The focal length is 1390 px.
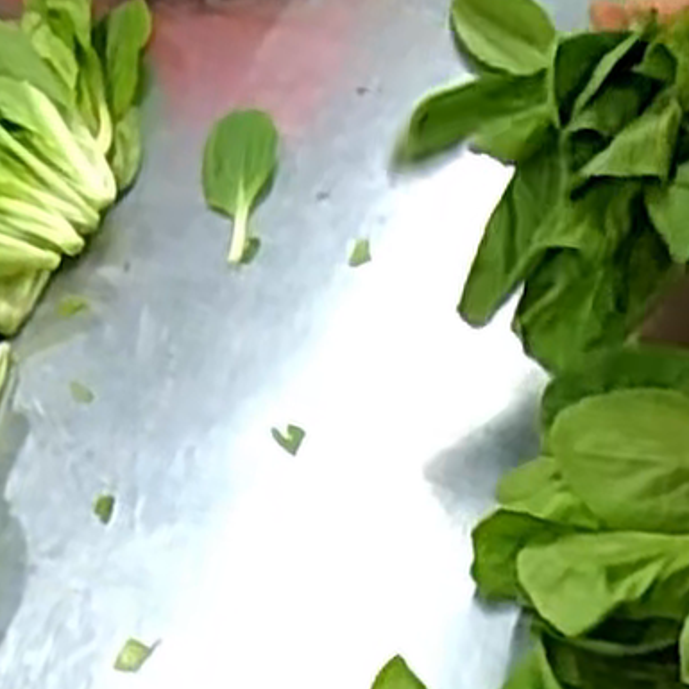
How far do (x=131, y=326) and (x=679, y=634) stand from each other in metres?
0.314

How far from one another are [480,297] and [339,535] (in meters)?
0.123

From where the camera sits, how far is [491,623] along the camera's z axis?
1.950ft

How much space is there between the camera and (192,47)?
2.746 feet

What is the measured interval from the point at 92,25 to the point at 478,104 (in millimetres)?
306

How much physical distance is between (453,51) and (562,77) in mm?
276

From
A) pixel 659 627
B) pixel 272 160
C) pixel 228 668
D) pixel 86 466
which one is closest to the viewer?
pixel 659 627

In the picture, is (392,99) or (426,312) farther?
(392,99)

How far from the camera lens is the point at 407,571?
614mm

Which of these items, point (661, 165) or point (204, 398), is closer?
point (661, 165)

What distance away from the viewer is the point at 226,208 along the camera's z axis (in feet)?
2.460

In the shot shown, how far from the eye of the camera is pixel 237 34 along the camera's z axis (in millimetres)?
845

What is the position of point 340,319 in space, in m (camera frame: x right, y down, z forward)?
(-0.002, -0.013, 0.703)

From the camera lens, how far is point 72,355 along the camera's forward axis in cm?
69.1

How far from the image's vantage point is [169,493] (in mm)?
640

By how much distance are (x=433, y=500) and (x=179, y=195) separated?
0.231 m

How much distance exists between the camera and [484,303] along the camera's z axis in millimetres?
610

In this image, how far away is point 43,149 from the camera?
73.9cm

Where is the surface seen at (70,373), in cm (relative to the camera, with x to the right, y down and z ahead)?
(-13.5, 1.4, 68.3)

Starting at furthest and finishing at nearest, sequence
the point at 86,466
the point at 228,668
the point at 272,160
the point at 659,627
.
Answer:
1. the point at 272,160
2. the point at 86,466
3. the point at 228,668
4. the point at 659,627

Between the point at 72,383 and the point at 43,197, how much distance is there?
105mm

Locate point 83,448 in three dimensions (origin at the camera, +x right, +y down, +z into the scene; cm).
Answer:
(-12.3, 4.9, 65.6)
